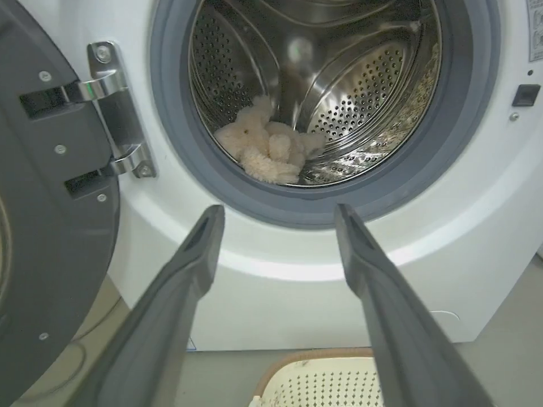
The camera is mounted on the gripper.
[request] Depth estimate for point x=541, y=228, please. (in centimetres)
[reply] ~33.3cm
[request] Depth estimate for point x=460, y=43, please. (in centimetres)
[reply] ~24.9cm
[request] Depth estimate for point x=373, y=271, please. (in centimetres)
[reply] ~7.5cm
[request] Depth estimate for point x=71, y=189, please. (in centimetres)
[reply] ~25.7cm
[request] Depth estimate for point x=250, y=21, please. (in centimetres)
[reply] ~55.7cm
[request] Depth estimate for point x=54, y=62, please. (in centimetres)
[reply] ~21.0cm
